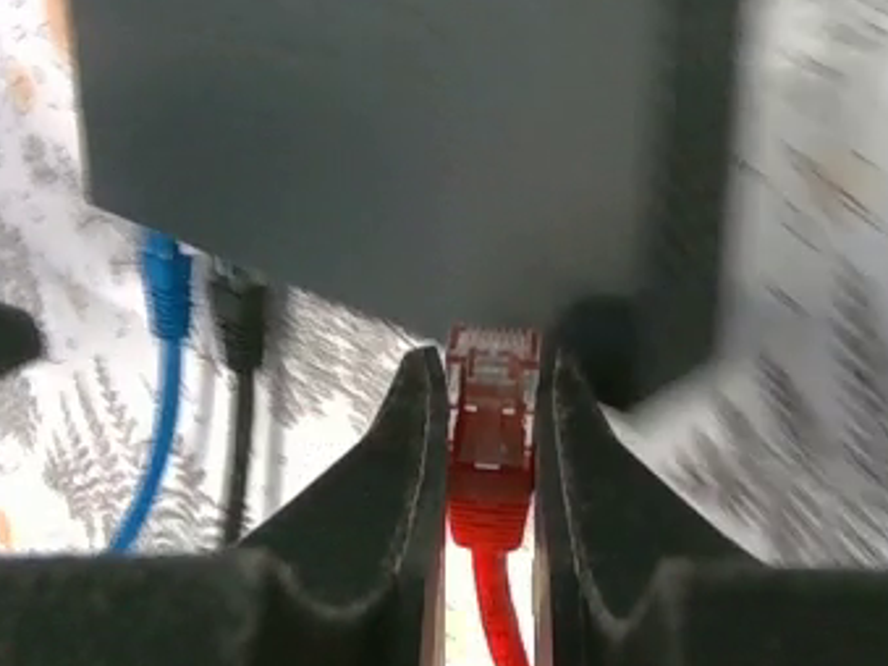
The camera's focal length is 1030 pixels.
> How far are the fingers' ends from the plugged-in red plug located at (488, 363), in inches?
0.5
